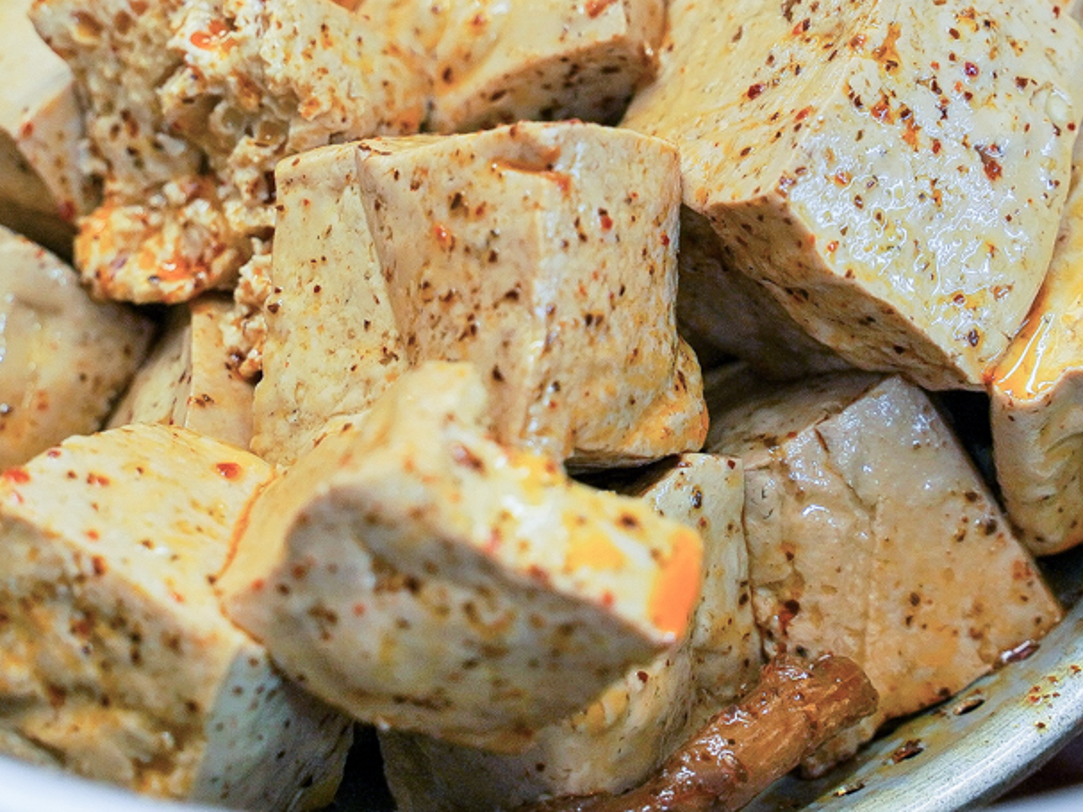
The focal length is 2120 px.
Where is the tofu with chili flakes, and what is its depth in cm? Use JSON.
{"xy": [454, 573], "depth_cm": 18.5}
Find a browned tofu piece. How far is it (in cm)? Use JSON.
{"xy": [873, 143], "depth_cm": 21.6}
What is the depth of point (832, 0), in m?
0.23
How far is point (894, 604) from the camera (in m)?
0.23
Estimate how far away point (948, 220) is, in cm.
22.0
